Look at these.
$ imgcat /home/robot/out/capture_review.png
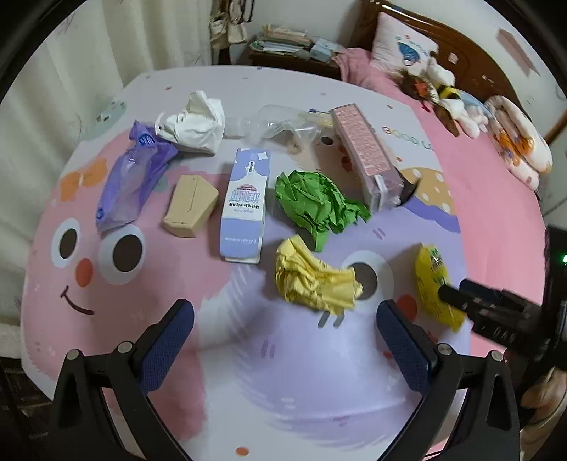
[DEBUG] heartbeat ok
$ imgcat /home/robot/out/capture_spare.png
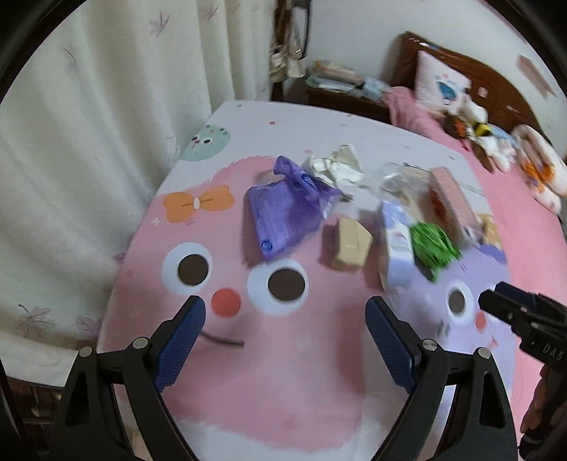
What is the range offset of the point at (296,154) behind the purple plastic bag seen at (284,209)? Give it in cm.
10.9
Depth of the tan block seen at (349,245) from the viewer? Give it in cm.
24.0
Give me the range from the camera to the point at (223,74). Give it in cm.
41.2
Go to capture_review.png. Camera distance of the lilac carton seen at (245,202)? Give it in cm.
18.4
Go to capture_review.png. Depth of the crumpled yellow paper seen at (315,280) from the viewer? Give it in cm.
16.4
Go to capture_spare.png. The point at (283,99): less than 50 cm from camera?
No.
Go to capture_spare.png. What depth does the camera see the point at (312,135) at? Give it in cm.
37.9
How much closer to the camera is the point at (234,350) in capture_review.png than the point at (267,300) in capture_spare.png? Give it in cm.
6.0
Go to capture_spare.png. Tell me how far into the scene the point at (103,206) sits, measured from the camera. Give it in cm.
23.1
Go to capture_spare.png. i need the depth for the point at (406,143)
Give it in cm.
39.9
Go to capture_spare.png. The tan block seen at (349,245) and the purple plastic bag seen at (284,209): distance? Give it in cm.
8.4
